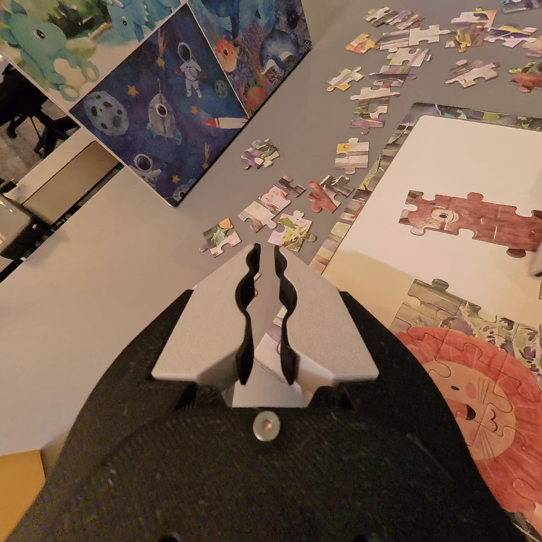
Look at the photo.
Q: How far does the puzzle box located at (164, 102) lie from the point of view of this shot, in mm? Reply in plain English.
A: Along the camera's viewing axis, the puzzle box located at (164, 102) is 223mm out.
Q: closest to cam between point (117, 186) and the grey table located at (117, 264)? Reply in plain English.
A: Comparing how far point (117, 186) and the grey table located at (117, 264) are from the camera, the nearer is the grey table located at (117, 264).
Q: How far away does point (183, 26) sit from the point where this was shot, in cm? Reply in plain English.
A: In camera coordinates, point (183, 26) has a depth of 21cm.
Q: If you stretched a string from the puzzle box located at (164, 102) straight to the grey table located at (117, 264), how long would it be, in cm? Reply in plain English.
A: The distance separating the puzzle box located at (164, 102) and the grey table located at (117, 264) is roughly 17cm.
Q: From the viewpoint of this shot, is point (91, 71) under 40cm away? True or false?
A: True.
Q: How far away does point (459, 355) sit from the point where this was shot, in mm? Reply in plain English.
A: Measured from the camera, point (459, 355) is 148mm away.
